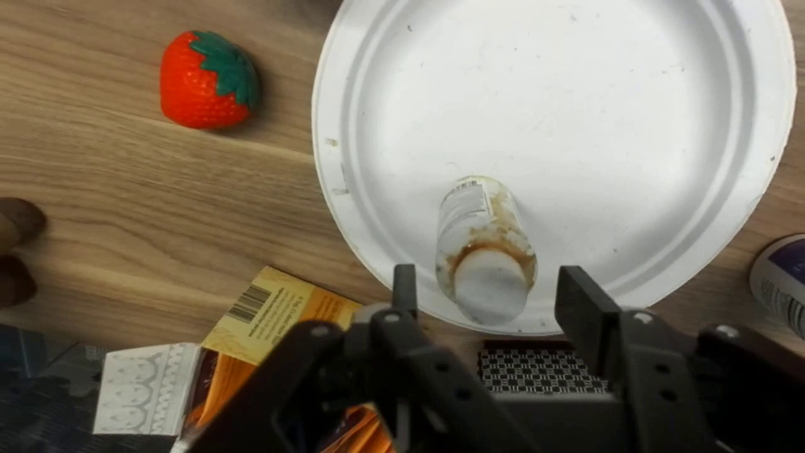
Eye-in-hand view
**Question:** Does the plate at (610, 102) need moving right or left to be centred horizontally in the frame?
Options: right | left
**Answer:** left

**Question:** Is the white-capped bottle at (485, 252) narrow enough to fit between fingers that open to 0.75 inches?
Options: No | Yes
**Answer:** No

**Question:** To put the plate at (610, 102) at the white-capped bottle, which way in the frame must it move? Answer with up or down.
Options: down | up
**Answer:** down

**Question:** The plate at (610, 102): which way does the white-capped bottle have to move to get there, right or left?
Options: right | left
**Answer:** right

